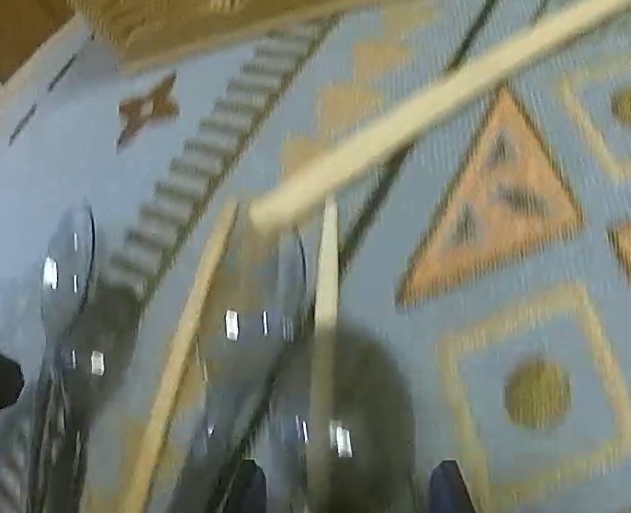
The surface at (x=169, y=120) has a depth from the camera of 9.2 in.
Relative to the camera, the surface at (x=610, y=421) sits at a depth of 4.6 in.
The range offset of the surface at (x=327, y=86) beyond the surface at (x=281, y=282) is 1.5 in.
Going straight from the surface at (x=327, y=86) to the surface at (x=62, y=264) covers 4.9 in.
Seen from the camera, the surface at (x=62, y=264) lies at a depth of 8.5 in.
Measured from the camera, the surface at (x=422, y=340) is 5.7 in away.
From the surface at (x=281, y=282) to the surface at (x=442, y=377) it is 2.3 in.
